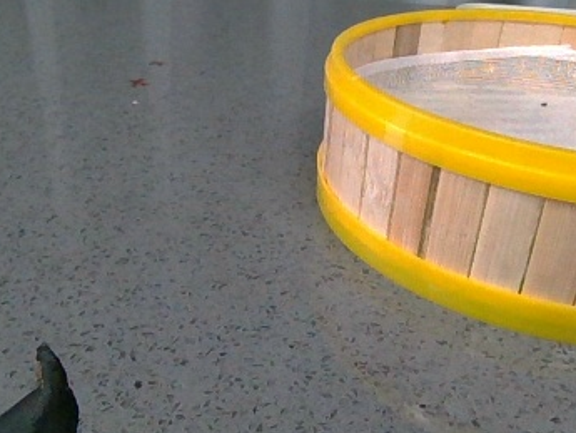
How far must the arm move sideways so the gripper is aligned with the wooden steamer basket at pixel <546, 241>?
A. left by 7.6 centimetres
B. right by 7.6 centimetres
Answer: B. right by 7.6 centimetres
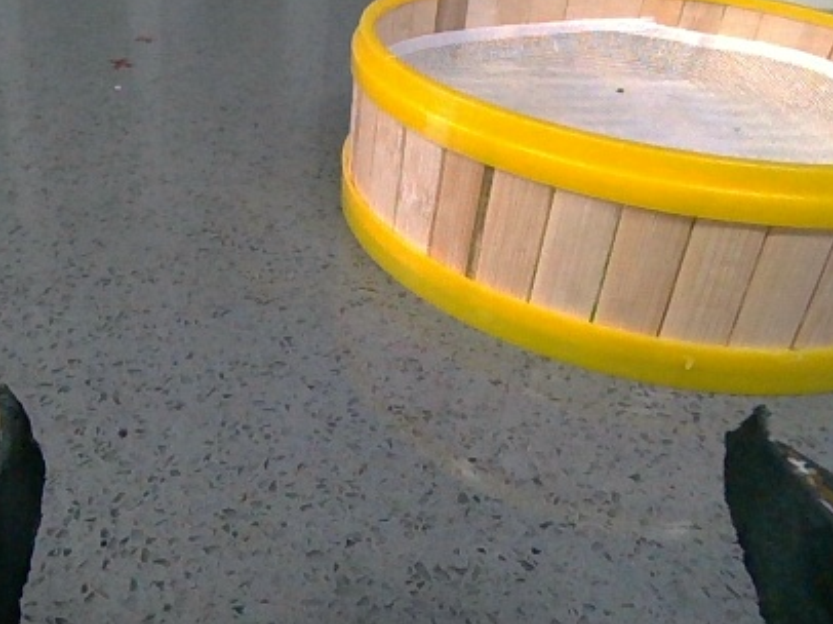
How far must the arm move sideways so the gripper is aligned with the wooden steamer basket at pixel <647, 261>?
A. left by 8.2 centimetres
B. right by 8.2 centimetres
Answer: B. right by 8.2 centimetres
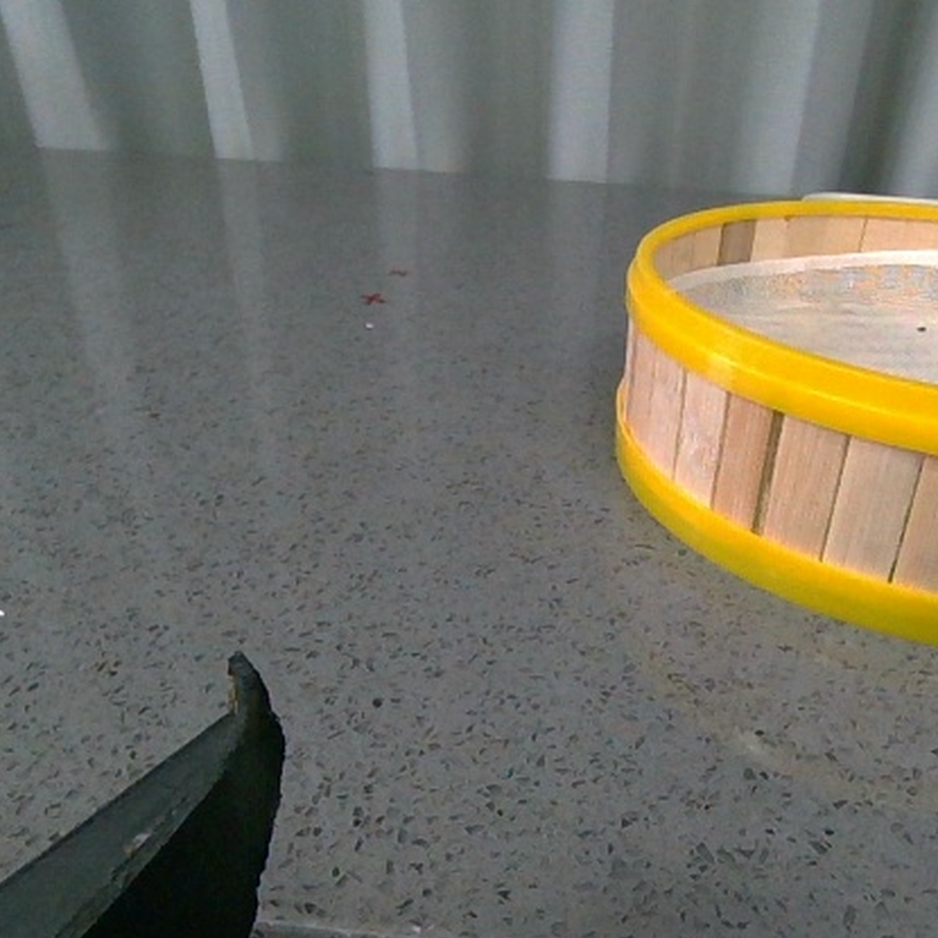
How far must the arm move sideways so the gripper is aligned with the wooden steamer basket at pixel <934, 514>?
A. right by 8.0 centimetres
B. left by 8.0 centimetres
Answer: A. right by 8.0 centimetres
